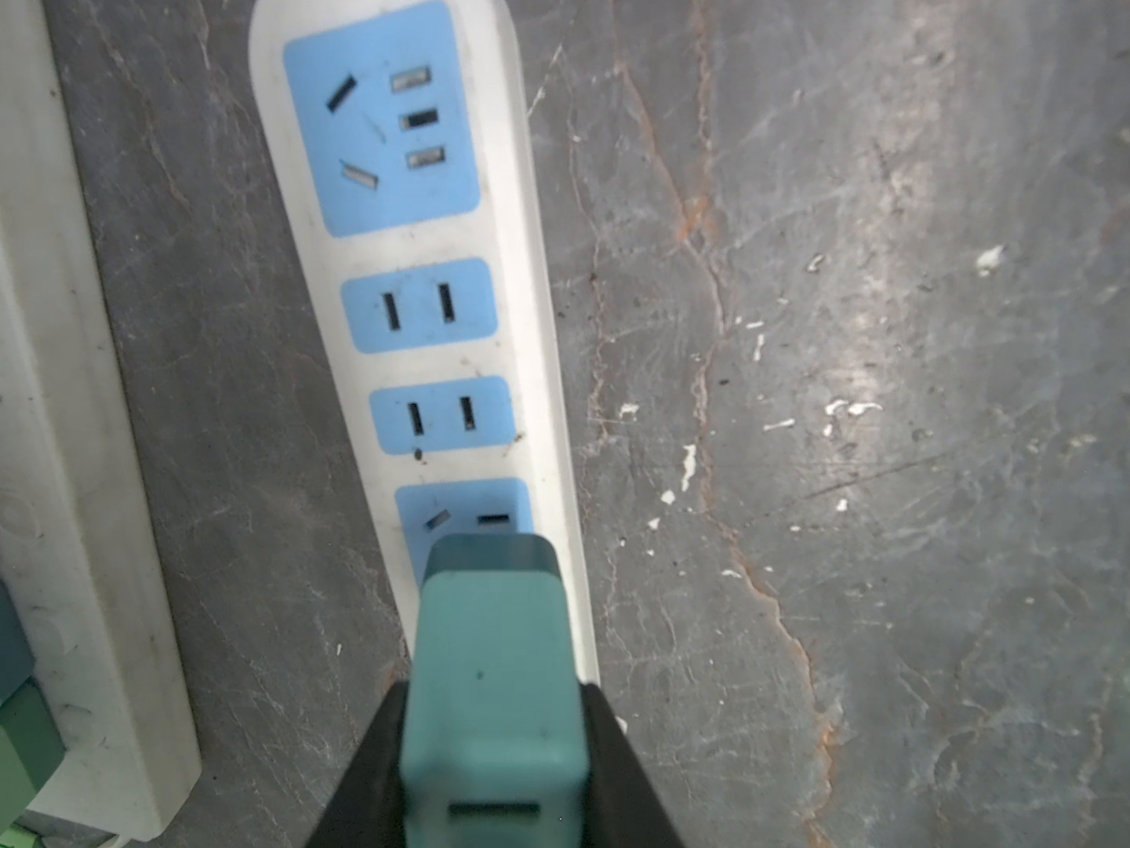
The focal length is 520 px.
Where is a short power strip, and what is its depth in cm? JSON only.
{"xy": [384, 39], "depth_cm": 9.6}
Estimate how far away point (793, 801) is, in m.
0.183
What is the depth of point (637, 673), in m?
0.175
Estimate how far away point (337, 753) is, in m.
0.218
